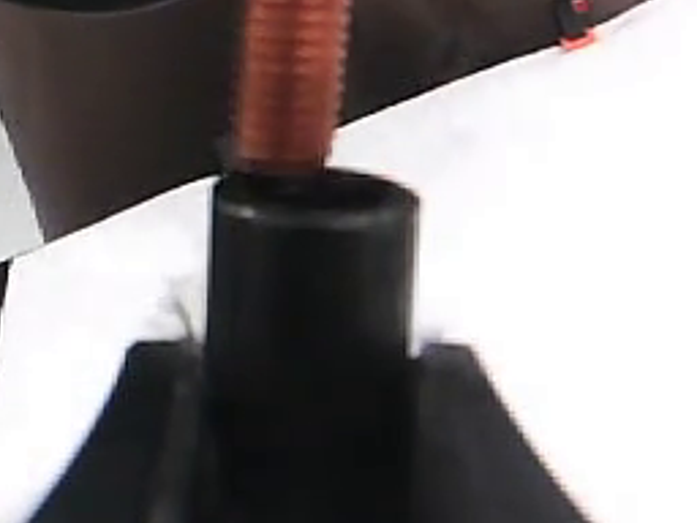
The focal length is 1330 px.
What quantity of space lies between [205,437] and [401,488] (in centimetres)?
1.5

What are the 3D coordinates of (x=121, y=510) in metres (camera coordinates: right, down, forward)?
(-0.015, 0.016, 0.089)

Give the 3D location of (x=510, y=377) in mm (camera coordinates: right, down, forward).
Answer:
(57, 40, 480)

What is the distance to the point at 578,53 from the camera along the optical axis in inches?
27.79

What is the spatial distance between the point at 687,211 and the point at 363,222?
454 mm

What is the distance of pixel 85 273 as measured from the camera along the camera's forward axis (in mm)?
678

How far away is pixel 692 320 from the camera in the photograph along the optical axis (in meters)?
0.473

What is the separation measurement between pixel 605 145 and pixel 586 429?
0.197 metres

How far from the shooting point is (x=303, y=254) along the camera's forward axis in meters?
0.100

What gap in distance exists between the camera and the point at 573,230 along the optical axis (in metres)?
0.552

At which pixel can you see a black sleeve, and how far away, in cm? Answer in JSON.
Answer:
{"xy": [300, 388], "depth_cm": 10.4}

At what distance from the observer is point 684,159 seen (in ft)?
1.874

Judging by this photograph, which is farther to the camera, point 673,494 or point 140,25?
point 140,25

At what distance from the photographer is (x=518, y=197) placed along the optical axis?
59.0cm

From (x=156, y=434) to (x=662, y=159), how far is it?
1.659 ft

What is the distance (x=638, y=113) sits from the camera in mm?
623
